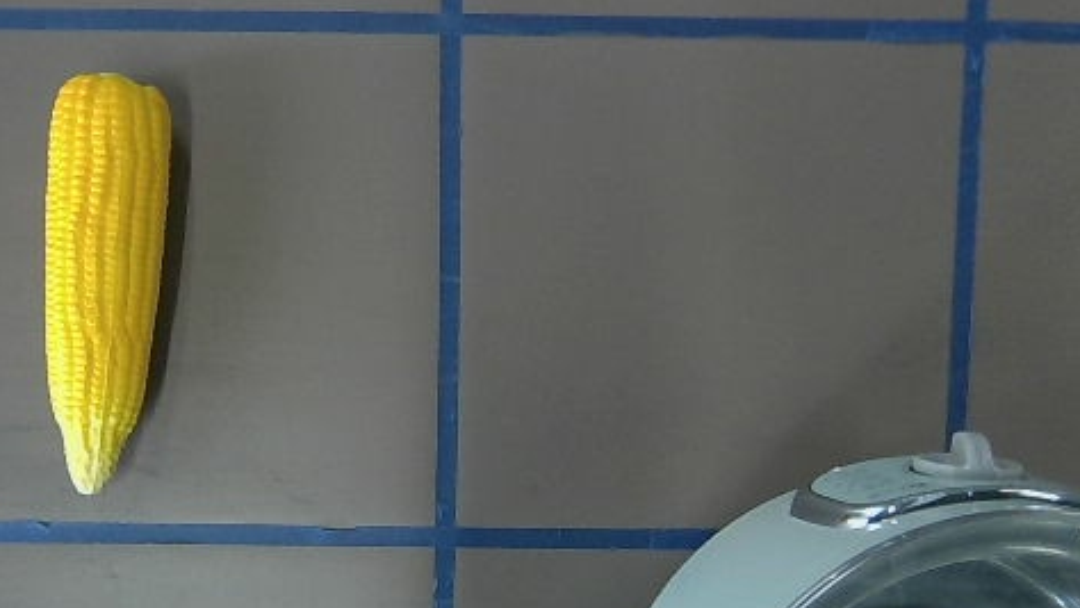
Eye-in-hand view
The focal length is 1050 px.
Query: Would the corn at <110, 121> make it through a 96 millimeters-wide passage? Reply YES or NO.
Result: YES
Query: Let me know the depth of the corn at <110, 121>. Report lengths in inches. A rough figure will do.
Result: It's roughly 18 inches from the lens.
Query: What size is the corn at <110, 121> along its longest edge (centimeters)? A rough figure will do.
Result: Approximately 18 centimeters.
